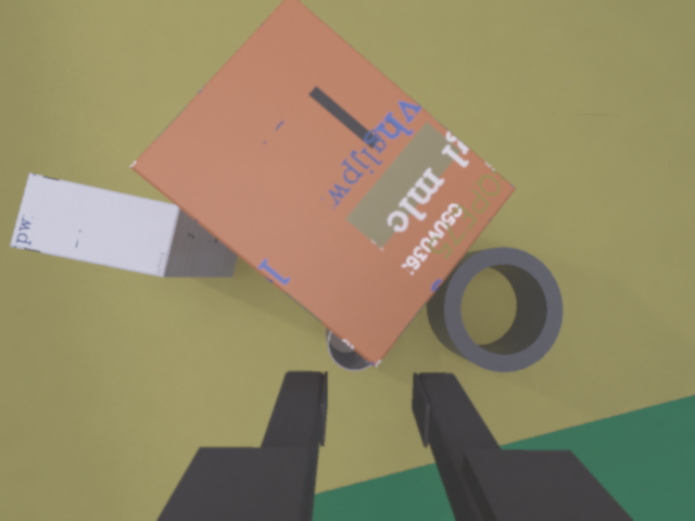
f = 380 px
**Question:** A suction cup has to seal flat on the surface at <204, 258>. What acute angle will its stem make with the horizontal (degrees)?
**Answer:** 0

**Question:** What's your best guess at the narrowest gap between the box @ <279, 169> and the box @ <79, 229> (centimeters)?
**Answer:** 1.2

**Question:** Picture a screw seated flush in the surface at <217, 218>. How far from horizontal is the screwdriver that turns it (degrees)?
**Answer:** 90

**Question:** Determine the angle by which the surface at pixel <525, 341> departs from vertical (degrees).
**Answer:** 1

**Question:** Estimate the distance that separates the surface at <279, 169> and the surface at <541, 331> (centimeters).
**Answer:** 29.3

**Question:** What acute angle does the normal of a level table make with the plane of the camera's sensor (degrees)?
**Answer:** 84

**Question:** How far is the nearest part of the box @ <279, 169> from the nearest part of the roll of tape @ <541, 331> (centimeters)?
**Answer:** 6.1

